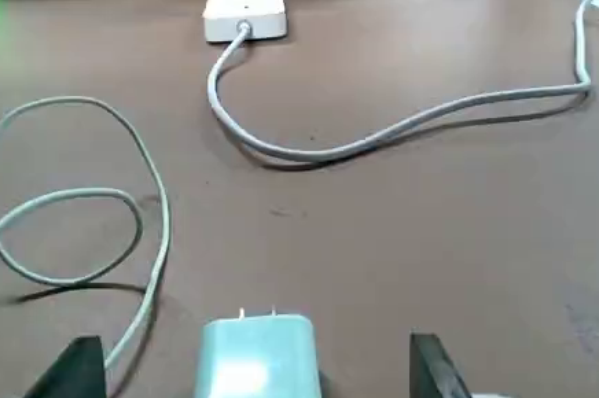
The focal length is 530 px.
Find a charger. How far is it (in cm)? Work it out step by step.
Pixel: (260, 393)
Edges: (195, 395), (321, 388)
Apparent size = sqrt((321 - 195)^2 + (395 - 388)^2) = 126 px
Real size: about 4.0 cm
Distance = focal length * real size / apparent size = 530 * 4.0 / 126 = 16.8 cm
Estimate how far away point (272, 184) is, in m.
0.318
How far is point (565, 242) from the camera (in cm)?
25.5
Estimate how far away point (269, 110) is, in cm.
40.7
